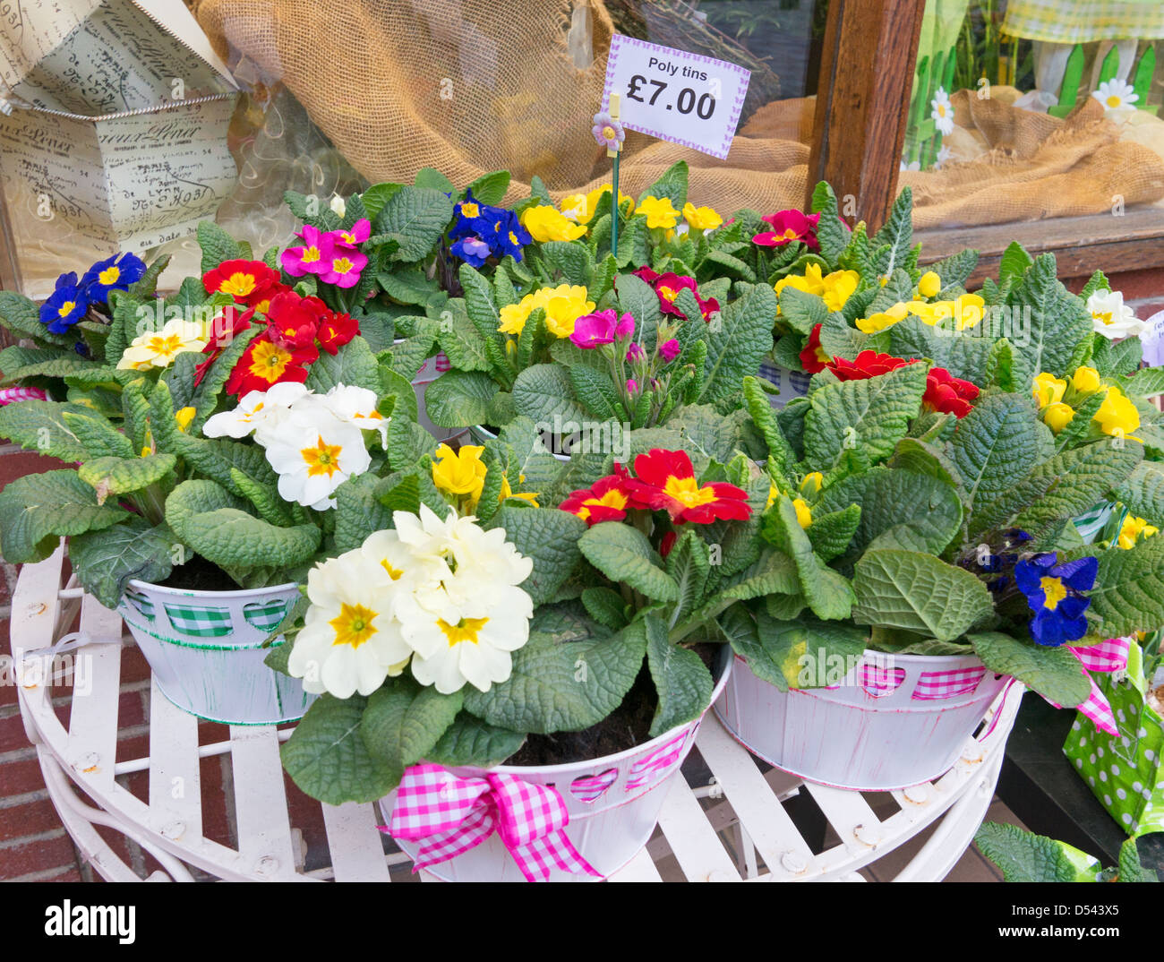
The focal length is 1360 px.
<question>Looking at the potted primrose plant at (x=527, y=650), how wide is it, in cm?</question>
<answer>28.8</answer>
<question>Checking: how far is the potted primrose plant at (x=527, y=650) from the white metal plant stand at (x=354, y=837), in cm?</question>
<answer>17.4</answer>
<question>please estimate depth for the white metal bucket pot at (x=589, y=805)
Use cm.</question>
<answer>73.6</answer>
